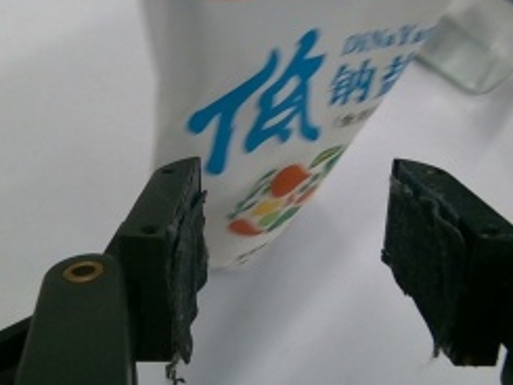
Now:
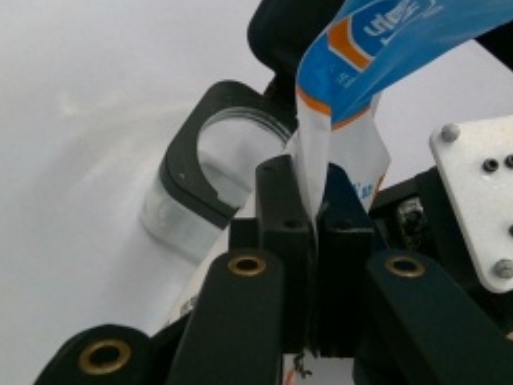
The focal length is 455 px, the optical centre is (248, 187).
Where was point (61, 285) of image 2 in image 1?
hidden
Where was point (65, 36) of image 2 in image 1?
out of view
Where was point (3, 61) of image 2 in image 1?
out of view
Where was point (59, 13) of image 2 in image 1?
out of view
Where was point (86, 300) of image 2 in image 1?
hidden
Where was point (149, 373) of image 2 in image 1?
on the gripper
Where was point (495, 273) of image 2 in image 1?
out of view
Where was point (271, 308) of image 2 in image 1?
on the gripper
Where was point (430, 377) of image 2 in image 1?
on the gripper
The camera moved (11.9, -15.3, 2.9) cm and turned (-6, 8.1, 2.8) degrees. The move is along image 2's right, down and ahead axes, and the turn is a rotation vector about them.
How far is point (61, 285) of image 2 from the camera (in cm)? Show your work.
Same point in image 1: hidden, so can't triangulate
Depth ≈ 24.7 cm
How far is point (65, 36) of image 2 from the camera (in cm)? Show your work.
Same point in image 1: out of view, so can't triangulate
Depth ≈ 31.2 cm
